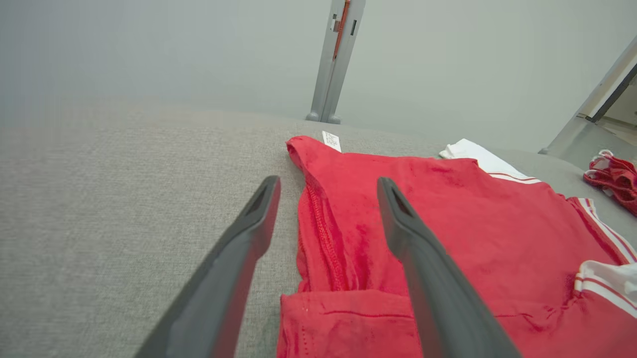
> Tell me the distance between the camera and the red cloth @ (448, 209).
26.6 cm
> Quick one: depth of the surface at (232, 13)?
55.1 cm
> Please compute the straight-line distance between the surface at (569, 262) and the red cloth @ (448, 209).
13.6 cm
